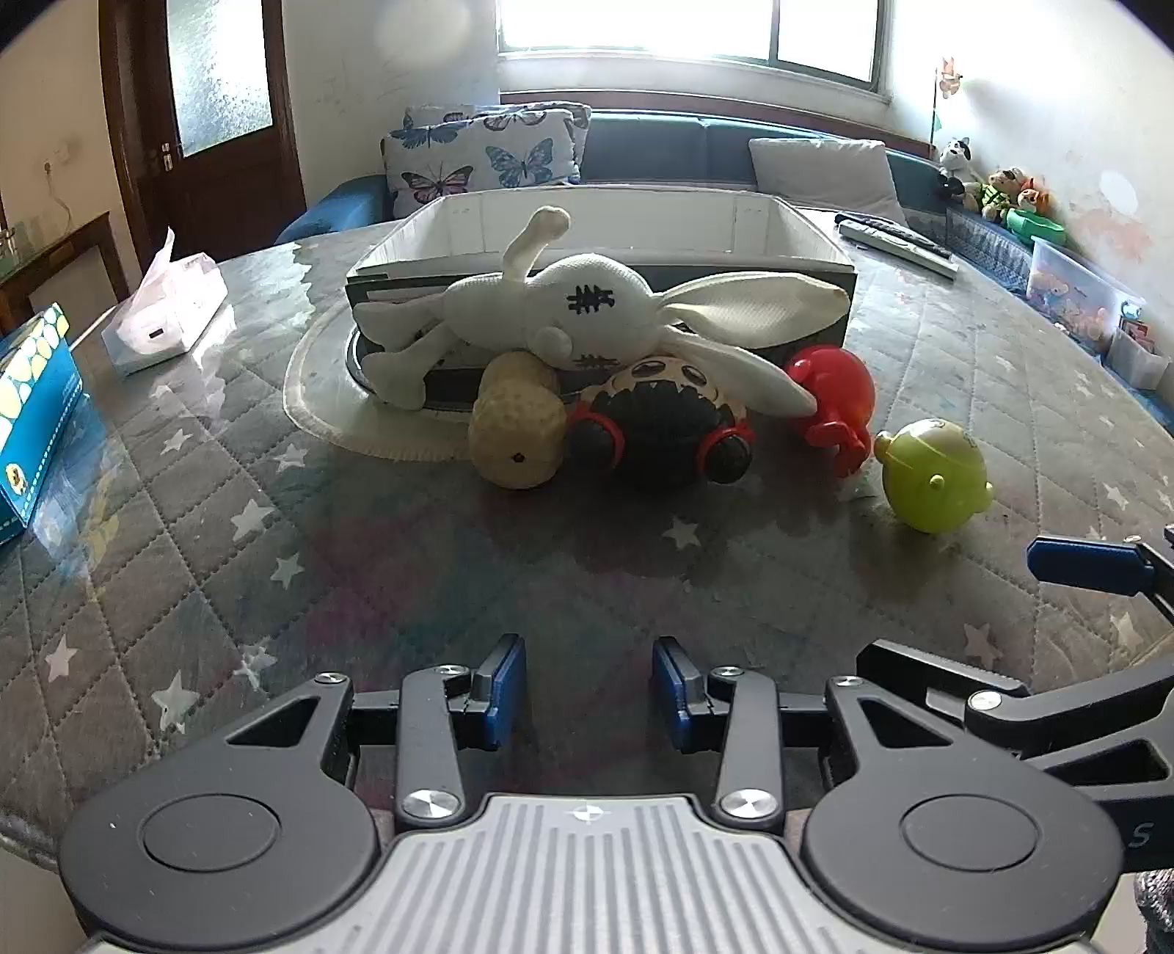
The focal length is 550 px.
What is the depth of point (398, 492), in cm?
23.1
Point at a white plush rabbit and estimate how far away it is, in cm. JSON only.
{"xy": [587, 315], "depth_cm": 20.4}
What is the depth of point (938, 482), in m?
0.18
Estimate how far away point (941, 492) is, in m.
0.18
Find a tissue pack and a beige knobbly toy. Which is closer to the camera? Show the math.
Tissue pack: pixel (166, 309), depth ≈ 32.1 cm
Beige knobbly toy: pixel (517, 418), depth ≈ 20.0 cm
Depths: 20.0 < 32.1
Closer to the camera: beige knobbly toy
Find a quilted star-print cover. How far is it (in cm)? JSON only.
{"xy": [219, 587], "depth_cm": 19.1}
